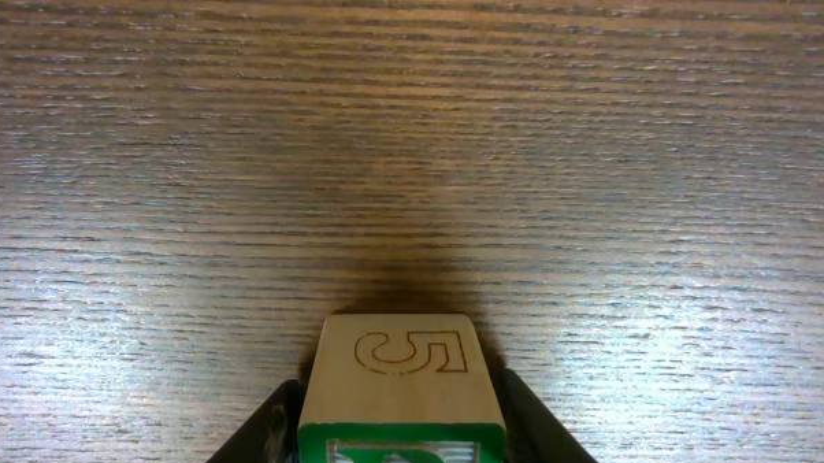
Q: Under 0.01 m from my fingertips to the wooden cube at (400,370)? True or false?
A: false
